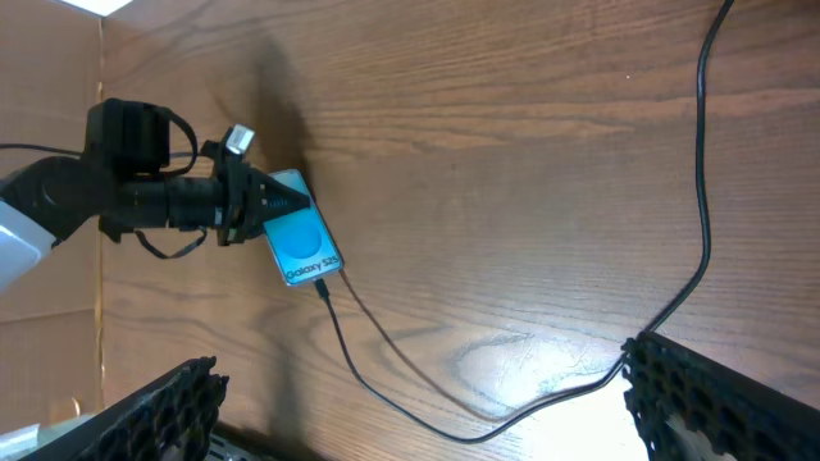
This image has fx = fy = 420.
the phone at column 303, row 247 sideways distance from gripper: left: 4.9 in
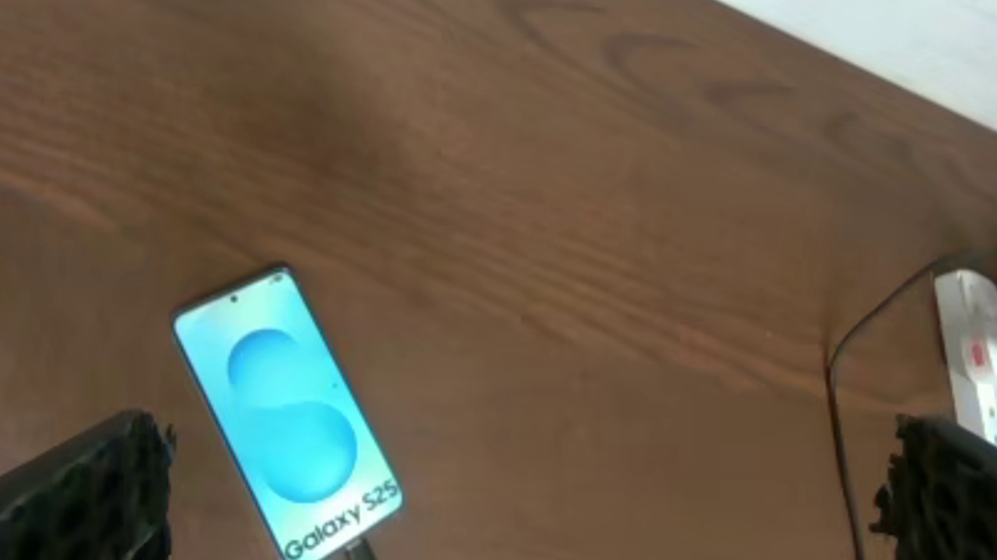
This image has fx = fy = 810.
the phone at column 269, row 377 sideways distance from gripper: left: 5.4 in
